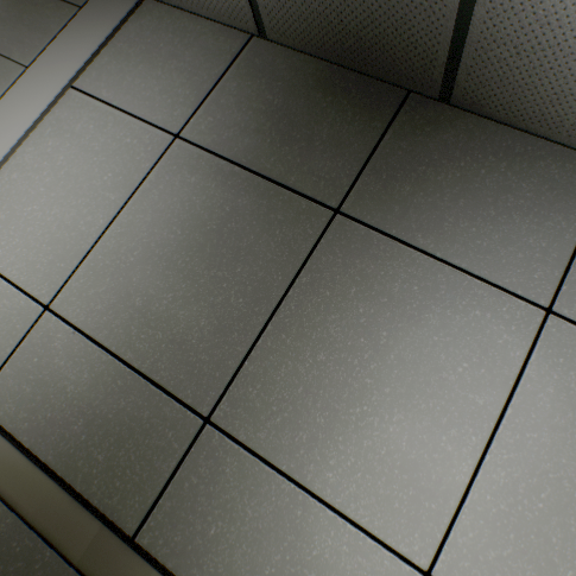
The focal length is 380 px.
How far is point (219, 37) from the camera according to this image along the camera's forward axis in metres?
2.09

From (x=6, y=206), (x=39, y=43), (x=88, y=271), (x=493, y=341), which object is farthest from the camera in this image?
(x=39, y=43)

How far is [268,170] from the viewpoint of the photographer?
1773 millimetres

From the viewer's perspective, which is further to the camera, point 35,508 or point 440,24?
point 35,508

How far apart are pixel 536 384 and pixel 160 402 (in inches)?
55.6

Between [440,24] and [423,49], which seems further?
[423,49]

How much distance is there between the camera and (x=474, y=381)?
4.35 feet

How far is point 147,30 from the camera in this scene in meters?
2.21

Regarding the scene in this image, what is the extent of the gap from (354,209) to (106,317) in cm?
117

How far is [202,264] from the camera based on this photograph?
170cm

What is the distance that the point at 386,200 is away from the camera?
1.61 meters

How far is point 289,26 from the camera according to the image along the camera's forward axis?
181cm

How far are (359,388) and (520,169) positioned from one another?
114 centimetres

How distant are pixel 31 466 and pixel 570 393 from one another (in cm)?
200

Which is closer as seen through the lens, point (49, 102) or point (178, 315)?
point (178, 315)

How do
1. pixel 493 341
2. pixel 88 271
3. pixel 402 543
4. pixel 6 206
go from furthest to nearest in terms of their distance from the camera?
pixel 6 206 → pixel 88 271 → pixel 493 341 → pixel 402 543

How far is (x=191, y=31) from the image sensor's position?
2.14 meters

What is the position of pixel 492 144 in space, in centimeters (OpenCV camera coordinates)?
(89, -63, 158)

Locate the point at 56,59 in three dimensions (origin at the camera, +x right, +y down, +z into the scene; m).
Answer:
(-1.28, -1.27, 2.23)

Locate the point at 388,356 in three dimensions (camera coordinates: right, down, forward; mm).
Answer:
(388, 262, 1417)

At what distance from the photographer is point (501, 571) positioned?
1154 millimetres

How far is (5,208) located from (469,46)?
7.35ft

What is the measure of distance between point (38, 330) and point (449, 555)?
1842 millimetres
